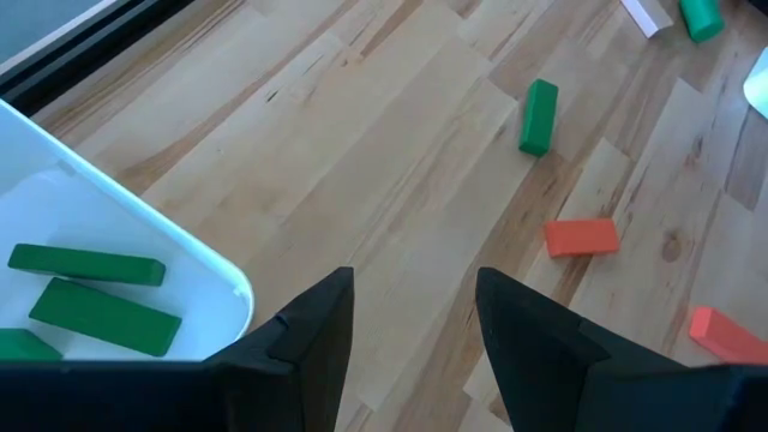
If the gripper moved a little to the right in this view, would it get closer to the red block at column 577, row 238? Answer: yes
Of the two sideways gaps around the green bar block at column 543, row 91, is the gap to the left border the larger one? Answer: yes
